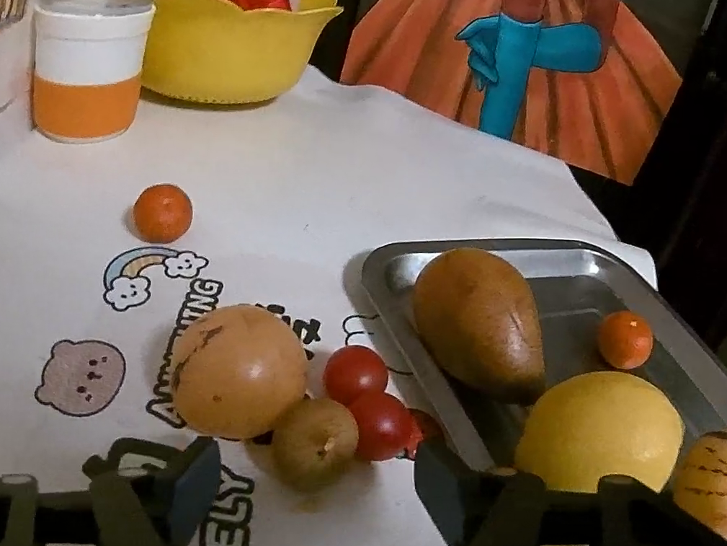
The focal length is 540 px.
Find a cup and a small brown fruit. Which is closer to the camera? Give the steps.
Cup: pixel (90, 60), depth: about 29.1 cm
Small brown fruit: pixel (315, 443), depth: about 16.0 cm
Depths: 16.0 < 29.1
Answer: small brown fruit
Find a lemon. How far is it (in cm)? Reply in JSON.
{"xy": [598, 432], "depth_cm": 15.6}
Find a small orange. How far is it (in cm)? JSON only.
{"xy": [625, 340], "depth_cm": 24.7}
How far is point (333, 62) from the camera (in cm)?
76.4
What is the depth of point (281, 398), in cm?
17.3
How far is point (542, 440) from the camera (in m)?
0.167
